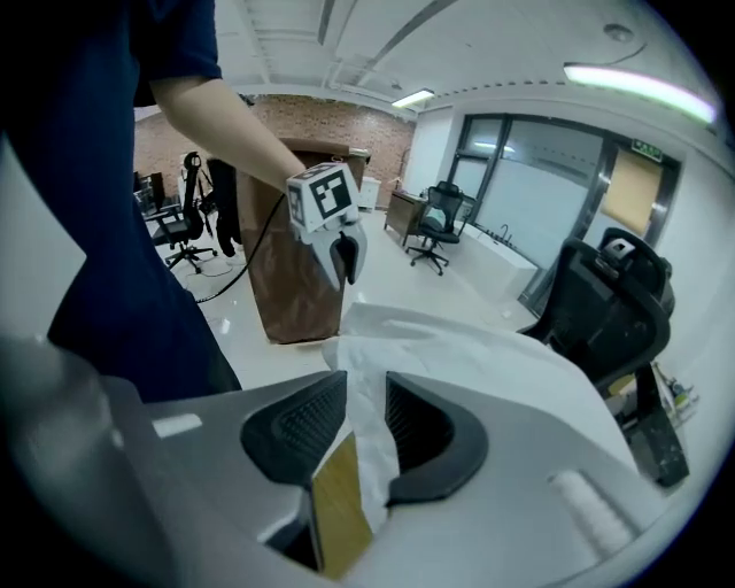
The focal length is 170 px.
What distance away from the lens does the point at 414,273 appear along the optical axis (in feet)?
6.832

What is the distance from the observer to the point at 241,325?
1.081 meters

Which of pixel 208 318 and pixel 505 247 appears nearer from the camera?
pixel 208 318

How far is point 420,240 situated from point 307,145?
2820mm

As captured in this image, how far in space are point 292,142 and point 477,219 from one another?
3298 mm

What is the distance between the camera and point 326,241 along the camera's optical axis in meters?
0.259

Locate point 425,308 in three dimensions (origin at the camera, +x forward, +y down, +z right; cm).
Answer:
(162.1, 20.9, 55.5)

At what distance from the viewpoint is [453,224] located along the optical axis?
7.265ft

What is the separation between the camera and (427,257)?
247.4 centimetres

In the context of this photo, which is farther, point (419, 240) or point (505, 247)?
point (419, 240)

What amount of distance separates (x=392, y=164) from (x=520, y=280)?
3.929m

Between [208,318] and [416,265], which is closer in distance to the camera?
[208,318]

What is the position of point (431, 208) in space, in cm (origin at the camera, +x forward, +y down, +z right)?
(204.9, -100.7, 81.3)

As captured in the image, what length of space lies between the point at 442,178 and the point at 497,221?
1.527 metres

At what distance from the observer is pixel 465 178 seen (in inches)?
109.94

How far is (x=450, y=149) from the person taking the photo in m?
2.756

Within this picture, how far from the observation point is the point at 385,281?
1.852m
